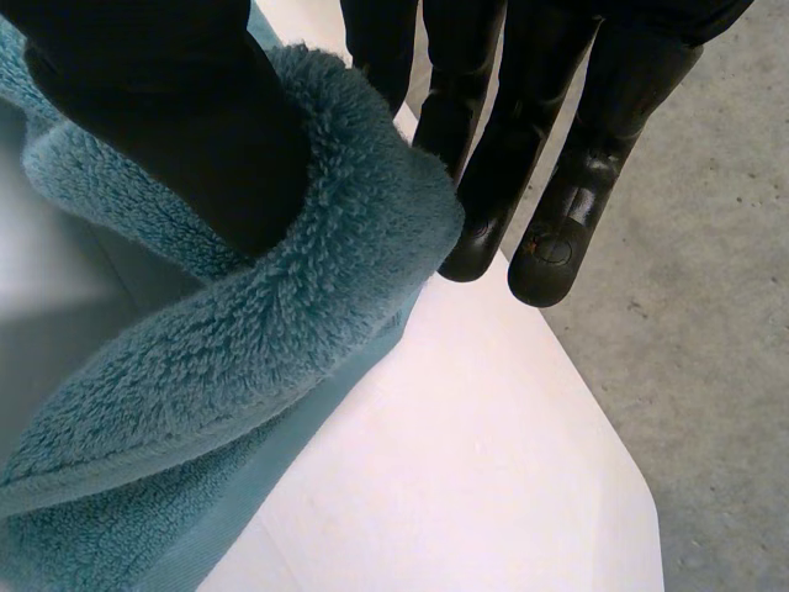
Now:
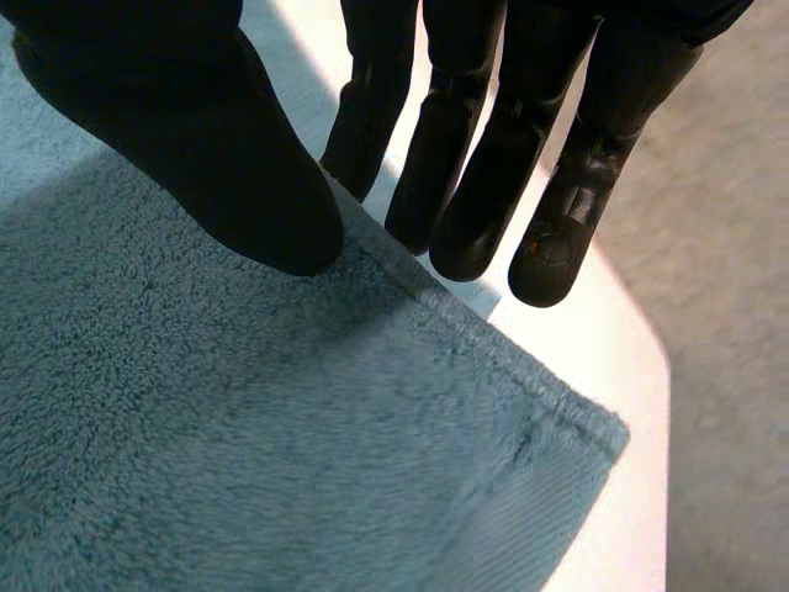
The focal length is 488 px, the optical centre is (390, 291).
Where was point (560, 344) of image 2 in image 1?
[573, 500]
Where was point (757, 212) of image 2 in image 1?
[728, 373]
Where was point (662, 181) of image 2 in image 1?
[647, 339]
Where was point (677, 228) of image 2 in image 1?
[660, 380]
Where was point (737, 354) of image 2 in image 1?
[717, 497]
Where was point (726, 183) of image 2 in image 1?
[702, 346]
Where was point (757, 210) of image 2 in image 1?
[728, 371]
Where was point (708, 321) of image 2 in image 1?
[689, 464]
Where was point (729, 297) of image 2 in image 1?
[707, 445]
